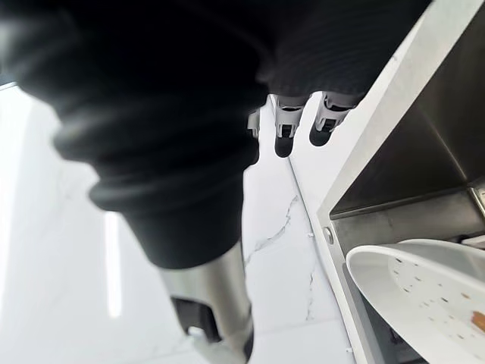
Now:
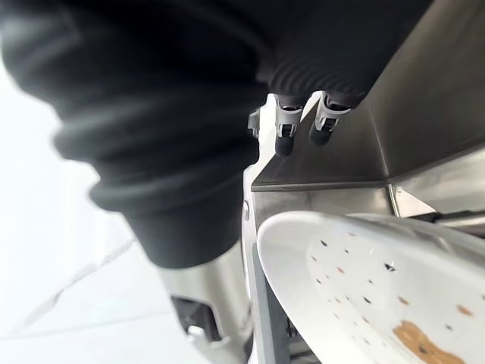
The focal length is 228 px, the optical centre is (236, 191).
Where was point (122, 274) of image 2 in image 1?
hidden
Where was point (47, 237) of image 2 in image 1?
hidden
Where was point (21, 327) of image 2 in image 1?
[165, 327]
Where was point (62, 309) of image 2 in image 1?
hidden
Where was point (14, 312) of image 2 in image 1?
[159, 317]
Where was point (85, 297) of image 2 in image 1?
hidden
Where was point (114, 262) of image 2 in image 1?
hidden
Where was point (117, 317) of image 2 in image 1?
hidden
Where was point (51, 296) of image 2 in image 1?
hidden
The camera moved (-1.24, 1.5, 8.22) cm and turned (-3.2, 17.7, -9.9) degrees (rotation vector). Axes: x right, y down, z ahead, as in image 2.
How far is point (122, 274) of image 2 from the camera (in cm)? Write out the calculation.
In image 1: hidden, so can't triangulate
Depth ~ 37.2 cm
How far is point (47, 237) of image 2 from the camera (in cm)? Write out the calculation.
In image 1: hidden, so can't triangulate
Depth ~ 35.8 cm
